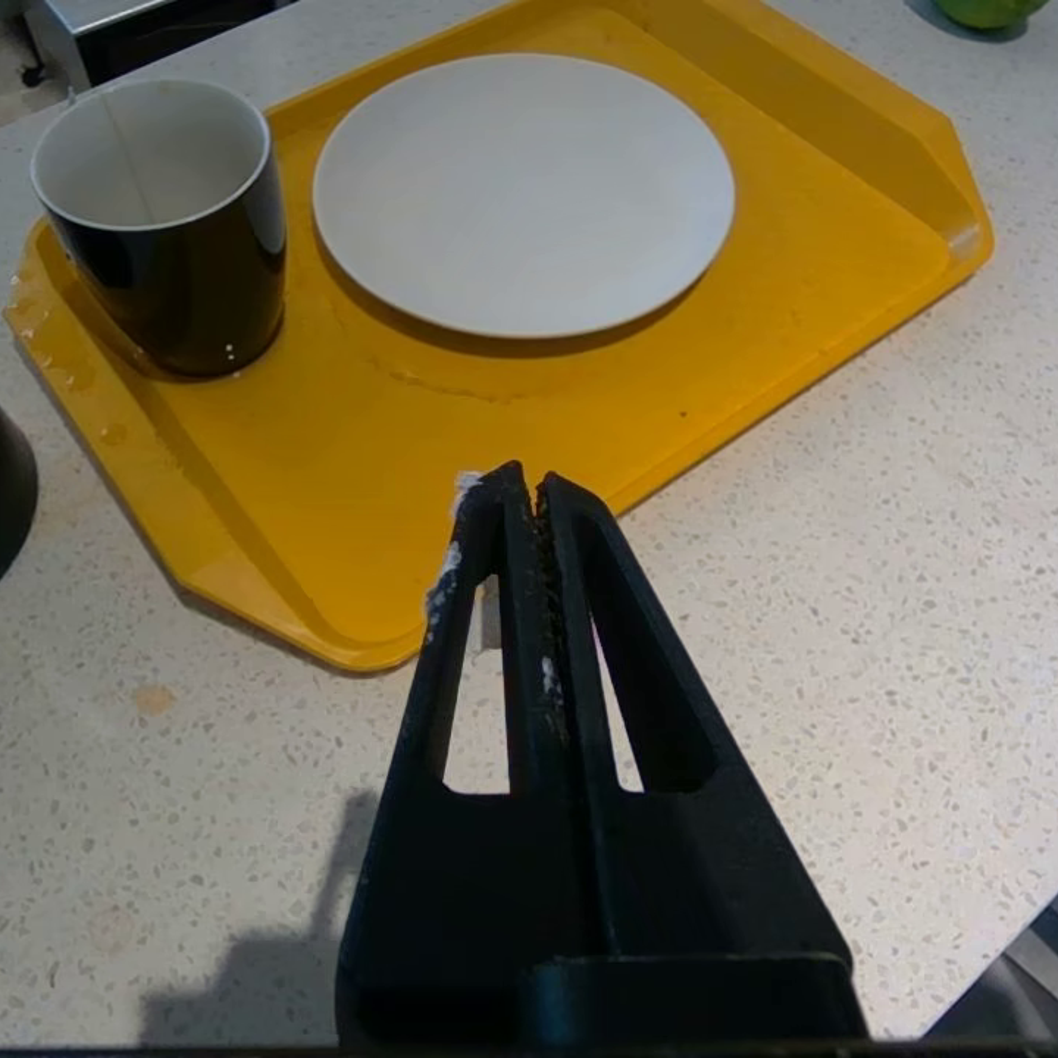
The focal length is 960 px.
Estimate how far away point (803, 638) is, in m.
0.359
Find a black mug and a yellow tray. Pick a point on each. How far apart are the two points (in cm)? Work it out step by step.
Black mug: at (152, 163), depth ≈ 40.2 cm
Yellow tray: at (282, 468), depth ≈ 40.1 cm
Offset across the image ≈ 13.9 cm
Depth offset = 40.2 − 40.1 = 0.1 cm
Distance = √(offset across the image² + depth offset²) = √(13.9² + 0.1²) = 13.9 cm
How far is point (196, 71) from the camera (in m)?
0.547
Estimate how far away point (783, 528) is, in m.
0.384
